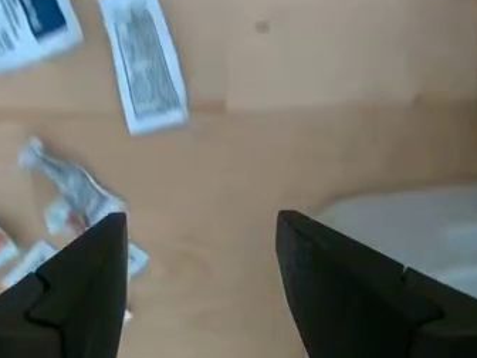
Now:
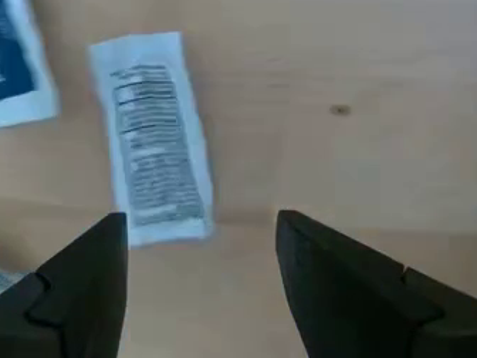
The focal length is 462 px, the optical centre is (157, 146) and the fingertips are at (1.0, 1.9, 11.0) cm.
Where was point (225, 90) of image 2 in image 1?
[187, 19]
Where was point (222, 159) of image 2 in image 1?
[189, 66]
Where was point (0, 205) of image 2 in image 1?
[45, 114]
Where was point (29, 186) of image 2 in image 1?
[63, 98]
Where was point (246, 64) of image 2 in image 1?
[198, 1]
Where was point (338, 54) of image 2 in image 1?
out of view
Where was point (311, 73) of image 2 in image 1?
[240, 4]
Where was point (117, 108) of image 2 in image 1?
[118, 37]
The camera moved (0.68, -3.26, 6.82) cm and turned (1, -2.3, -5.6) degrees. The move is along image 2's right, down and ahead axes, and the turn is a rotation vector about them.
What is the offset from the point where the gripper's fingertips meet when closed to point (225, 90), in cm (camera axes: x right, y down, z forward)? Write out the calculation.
Match in image 1: (187, 19)
Lens distortion: small
With the camera's turn undone = (187, 19) rotated by (-1, 2.3, 5.6) degrees = (217, 32)
Parallax in y = 32 - 90 = -58 px
Pixels from centre = 32 - 146 = -114 px
Depth = (focal length * move down - pixels from centre * move ahead) / parallax = (462 * (-3.26) - (-114) * 6.82) / (-58) = (-1506.12 - (-777.48)) / (-58) = -728.64 / (-58) = 12.6 cm
Right of the camera = (x - centre x) * depth / focal length = (225 - 157) * 12.6 / 462 = 1.9 cm
Down from the camera = (y - centre y) * depth / focal length = (90 - 146) * 12.6 / 462 = -1.5 cm
From the fingertips = (right, down, depth) - fingertips = (1.9, -1.5, 12.6) - (1.0, 1.9, 11.0) = (0.9, -3.4, 1.6) cm
If I closed now, would that point be between the fingertips? no
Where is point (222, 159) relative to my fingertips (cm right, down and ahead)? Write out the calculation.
Match in image 1: (189, 66)
Lens distortion: small
With the camera's turn undone = (189, 66) rotated by (-1, 2.3, 5.6) degrees = (215, 78)
Parallax in y = 78 - 159 = -81 px
Pixels from centre = 78 - 146 = -68 px
Depth = (focal length * move down - pixels from centre * move ahead) / parallax = (462 * (-3.26) - (-68) * 6.82) / (-81) = (-1506.12 - (-463.76)) / (-81) = -1042.36 / (-81) = 12.9 cm
Right of the camera = (x - centre x) * depth / focal length = (222 - 157) * 12.9 / 462 = 1.8 cm
Down from the camera = (y - centre y) * depth / focal length = (159 - 146) * 12.9 / 462 = 0.4 cm
From the fingertips = (right, down, depth) - fingertips = (1.8, 0.4, 12.9) - (1.0, 1.9, 11.0) = (0.8, -1.5, 1.9) cm
If I closed now, would that point be between the fingertips? no
